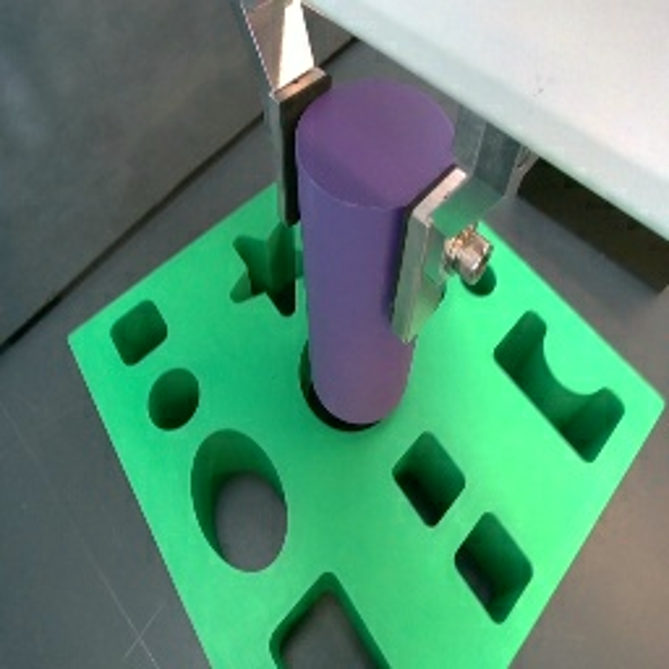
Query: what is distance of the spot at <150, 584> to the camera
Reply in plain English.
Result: It's about 0.220 m away.
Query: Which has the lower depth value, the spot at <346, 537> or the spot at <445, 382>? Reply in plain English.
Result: The spot at <346, 537>, by the look of it.
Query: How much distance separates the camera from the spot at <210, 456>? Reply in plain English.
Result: The depth is 0.212 m.
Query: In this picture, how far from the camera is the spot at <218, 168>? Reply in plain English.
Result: Close to 0.348 m.
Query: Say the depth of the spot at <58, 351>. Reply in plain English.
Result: 0.276 m, roughly.
